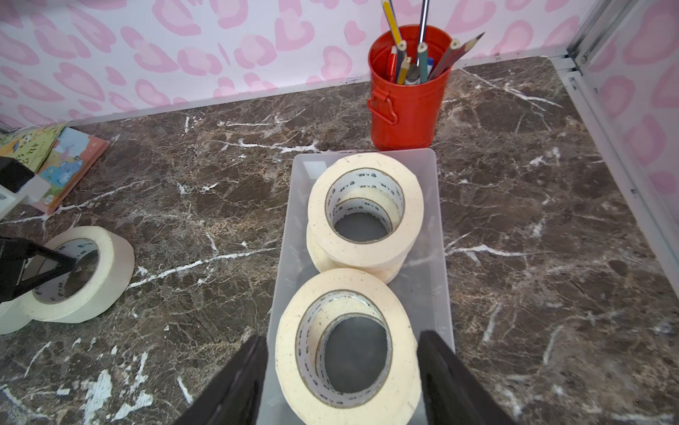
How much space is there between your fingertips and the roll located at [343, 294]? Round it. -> 0.13 m
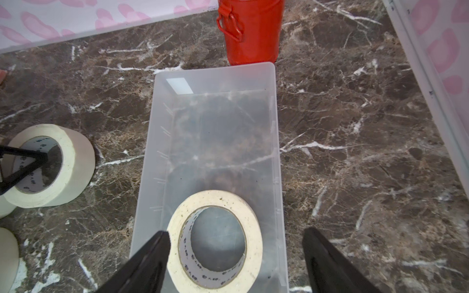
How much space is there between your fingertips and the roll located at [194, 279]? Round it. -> 0.13 m
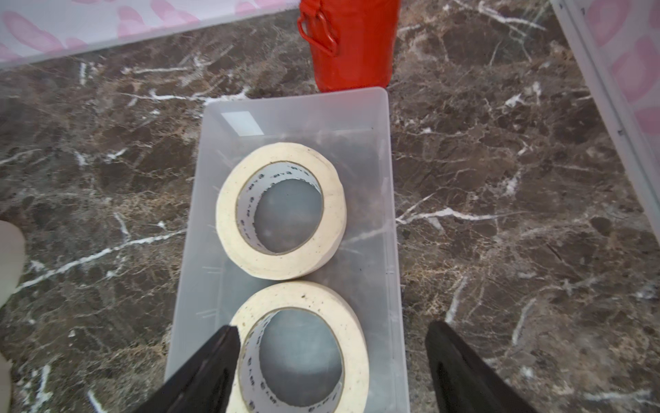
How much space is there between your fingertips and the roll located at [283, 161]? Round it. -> 0.16 m
